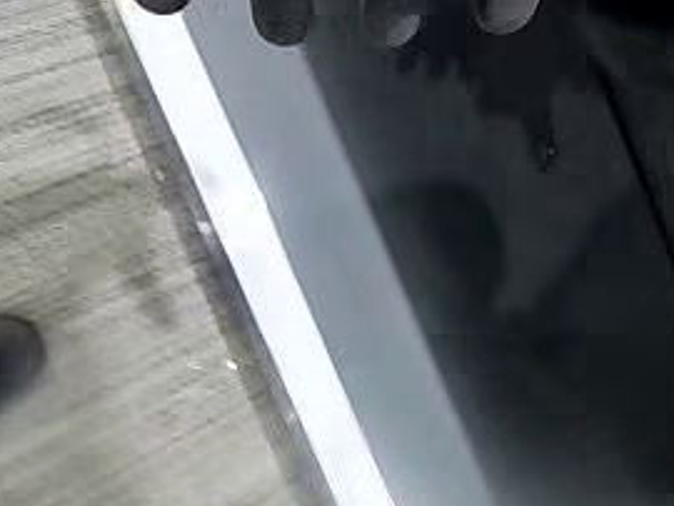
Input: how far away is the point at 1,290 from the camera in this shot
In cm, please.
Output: 51.5
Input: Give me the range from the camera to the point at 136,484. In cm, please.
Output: 53.9
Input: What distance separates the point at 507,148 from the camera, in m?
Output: 0.476
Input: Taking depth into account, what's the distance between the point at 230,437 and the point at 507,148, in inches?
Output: 10.9
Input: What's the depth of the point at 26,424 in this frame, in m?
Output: 0.519
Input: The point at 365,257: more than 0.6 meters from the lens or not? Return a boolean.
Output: false
